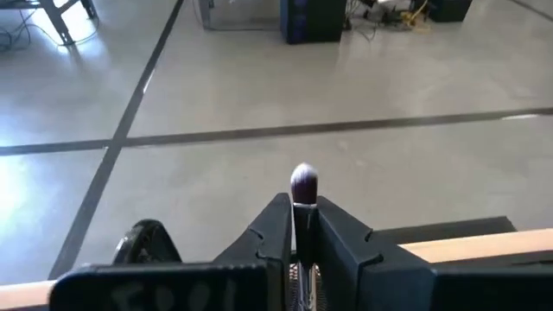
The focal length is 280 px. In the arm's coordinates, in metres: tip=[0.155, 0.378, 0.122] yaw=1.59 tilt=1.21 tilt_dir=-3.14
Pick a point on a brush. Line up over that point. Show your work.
Brush: pixel (304, 187)
Where the gripper would land: (304, 206)
Offset right in the image ≈ -0.002 m
Offset up in the image ≈ -0.005 m (measured parallel to the ground, though from here the point appears above the landing spot)
Image right, in the arm's axes = (cos(yaw), sin(yaw)) = (cos(1.59), sin(1.59)) = (-0.019, 1.000)
Image up, in the arm's axes = (-sin(yaw), cos(yaw)) = (-1.000, -0.019)
Move = offset right × image right + offset up × image up = -0.002 × (-0.019, 1.000) + (-0.005) × (-1.000, -0.019) = (0.005, -0.002) m
Goal = tip + move = (0.155, 0.378) + (0.005, -0.002) = (0.160, 0.376) m
Length of the move = √(0.005² + (-0.002)²) = 0.005 m
Lined up already (within 0.02 m)? 0.005 < 0.02, so yes
